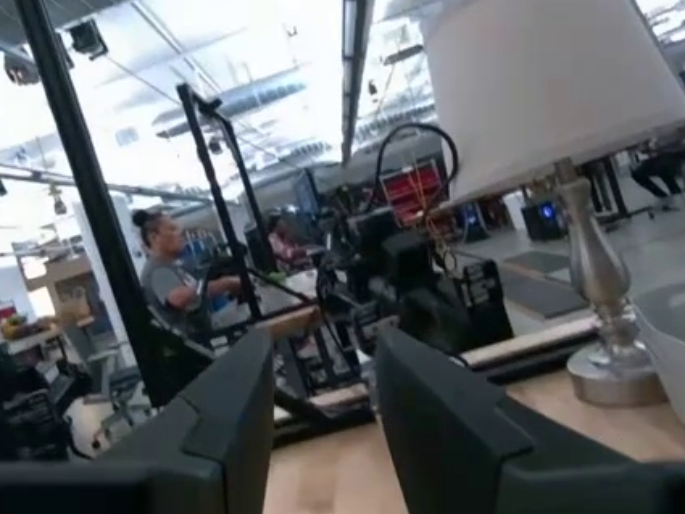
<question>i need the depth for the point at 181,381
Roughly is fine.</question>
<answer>80 centimeters</answer>
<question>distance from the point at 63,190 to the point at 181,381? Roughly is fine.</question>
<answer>552 centimeters</answer>
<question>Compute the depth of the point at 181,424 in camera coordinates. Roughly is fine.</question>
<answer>6 centimeters</answer>
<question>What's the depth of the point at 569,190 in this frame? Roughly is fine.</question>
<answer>64 centimeters</answer>
